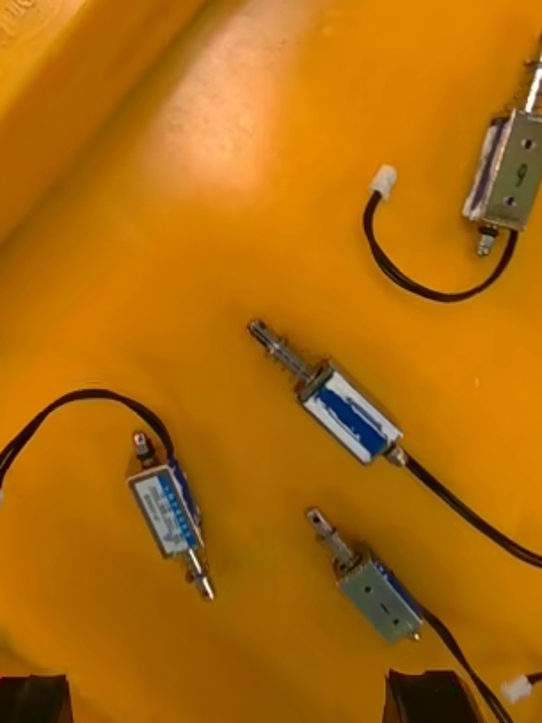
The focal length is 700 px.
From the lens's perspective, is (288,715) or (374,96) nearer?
(374,96)

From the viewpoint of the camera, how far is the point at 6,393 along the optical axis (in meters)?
0.21

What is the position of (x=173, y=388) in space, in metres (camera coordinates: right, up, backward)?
(-0.030, -0.008, -0.211)

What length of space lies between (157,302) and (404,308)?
0.07 meters

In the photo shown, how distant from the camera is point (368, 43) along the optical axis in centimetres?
19.1

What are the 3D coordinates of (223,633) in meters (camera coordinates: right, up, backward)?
(-0.016, -0.092, -0.235)

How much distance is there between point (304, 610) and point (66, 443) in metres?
0.10

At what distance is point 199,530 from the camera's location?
0.714 feet

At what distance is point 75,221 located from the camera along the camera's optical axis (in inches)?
7.73

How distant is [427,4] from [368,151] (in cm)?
4.1

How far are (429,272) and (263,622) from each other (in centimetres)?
12.7

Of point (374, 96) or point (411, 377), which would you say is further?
point (411, 377)

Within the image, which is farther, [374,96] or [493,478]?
[493,478]

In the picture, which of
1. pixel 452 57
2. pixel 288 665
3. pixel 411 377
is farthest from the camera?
pixel 288 665

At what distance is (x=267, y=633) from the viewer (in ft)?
0.77

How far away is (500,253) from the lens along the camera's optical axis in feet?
0.69

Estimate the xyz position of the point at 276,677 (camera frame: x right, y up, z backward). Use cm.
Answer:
(0.2, -11.0, -24.1)

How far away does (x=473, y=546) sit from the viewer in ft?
0.77

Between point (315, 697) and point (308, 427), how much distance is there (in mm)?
101

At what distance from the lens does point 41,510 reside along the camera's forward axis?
0.22 m

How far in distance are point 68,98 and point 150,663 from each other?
181 millimetres

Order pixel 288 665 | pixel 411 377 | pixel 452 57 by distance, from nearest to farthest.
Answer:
pixel 452 57, pixel 411 377, pixel 288 665

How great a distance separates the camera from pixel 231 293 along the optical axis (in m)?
0.20
